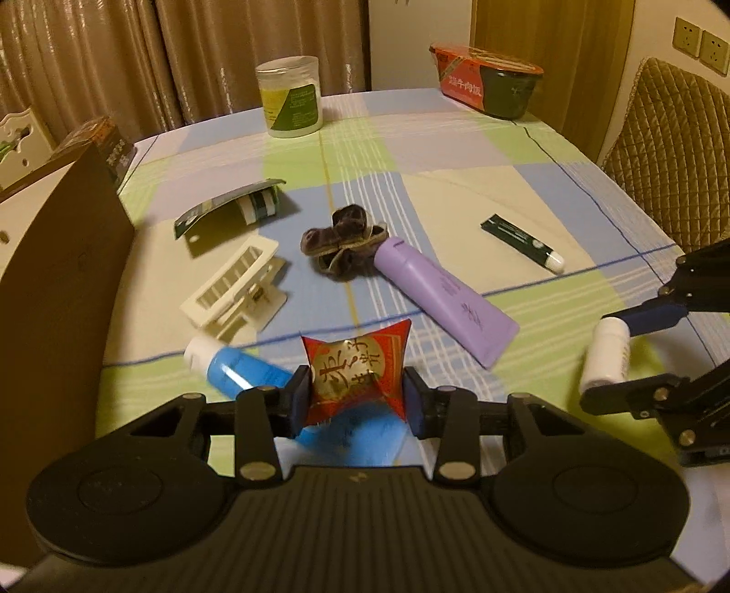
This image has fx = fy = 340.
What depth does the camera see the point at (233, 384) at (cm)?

18.4

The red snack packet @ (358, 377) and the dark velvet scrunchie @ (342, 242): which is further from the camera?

dark velvet scrunchie

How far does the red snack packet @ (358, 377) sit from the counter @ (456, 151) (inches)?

13.7

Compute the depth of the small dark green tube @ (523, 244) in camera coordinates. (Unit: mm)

267

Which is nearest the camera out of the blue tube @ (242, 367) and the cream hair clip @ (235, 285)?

blue tube

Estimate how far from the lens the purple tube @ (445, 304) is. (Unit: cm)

22.3

